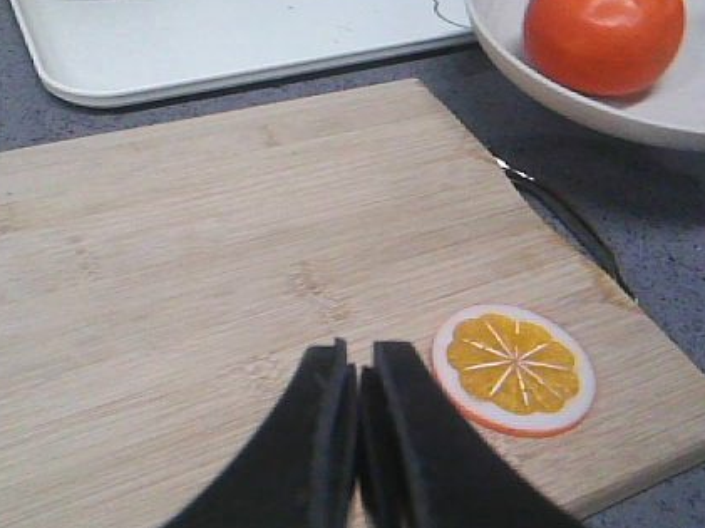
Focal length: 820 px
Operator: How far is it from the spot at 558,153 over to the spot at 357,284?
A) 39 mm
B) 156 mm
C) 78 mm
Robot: B
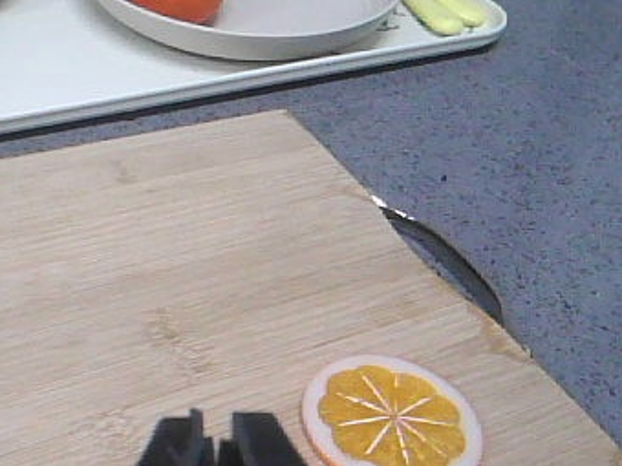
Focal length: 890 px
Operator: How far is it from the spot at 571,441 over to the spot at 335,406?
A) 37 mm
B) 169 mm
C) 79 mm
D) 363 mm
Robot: C
